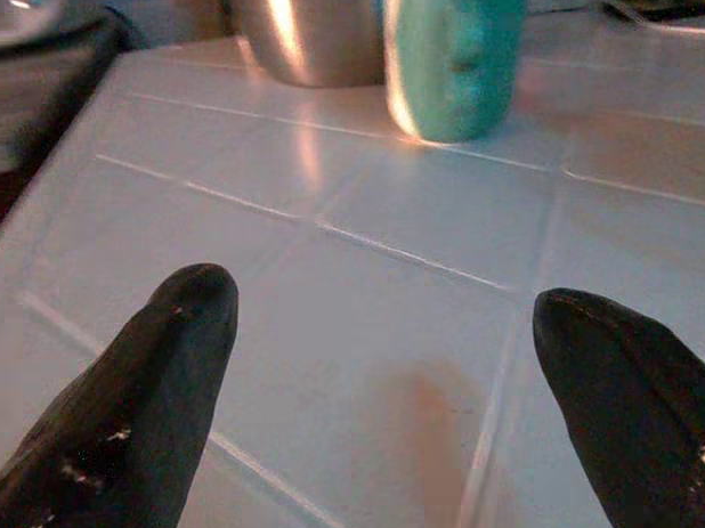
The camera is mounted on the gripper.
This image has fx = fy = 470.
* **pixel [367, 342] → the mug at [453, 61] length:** 0.156 metres
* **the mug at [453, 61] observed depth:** 0.232 metres
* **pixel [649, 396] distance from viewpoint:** 0.064 metres
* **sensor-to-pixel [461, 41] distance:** 0.225 metres
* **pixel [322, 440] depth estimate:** 0.130 metres
